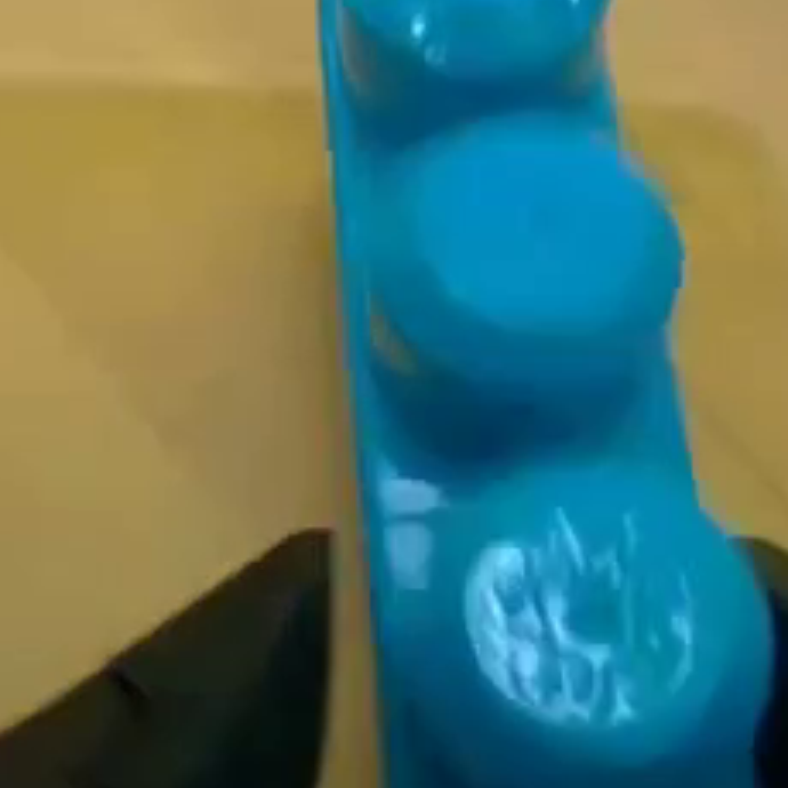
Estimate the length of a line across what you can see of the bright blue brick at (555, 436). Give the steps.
Real size ≈ 2.8 cm
Opposite edges: (356, 454), (684, 425)
Apparent size = √((684 − 356)² + (454 − 425)²) = 329 px
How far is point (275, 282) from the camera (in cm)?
15.7
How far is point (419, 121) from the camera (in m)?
0.10
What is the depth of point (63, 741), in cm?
6.5
